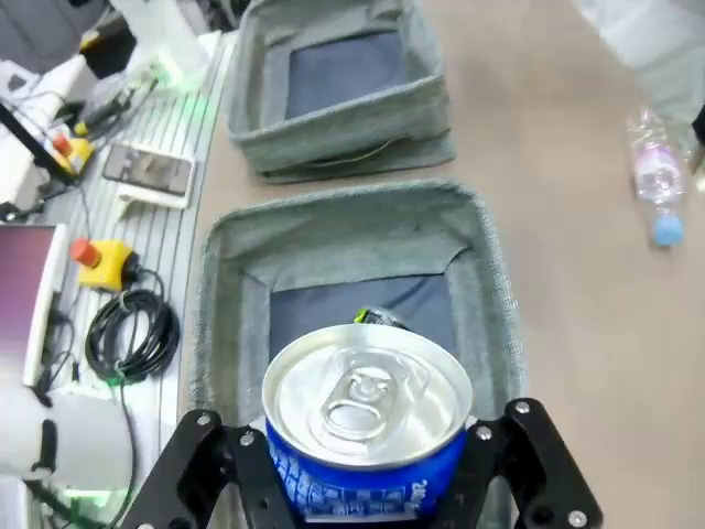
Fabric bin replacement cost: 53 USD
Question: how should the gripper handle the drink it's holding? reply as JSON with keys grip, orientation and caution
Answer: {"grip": "light, even squeeze on the sides", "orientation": "keep upright", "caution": "thin metal wall dents easily, keep clear of the pull tab"}

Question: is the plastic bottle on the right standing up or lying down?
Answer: lying down

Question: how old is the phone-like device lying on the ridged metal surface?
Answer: can't tell from the photo

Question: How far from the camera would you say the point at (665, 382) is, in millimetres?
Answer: 269 mm

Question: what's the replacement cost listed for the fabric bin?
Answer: The listed replacement cost is 53 USD.

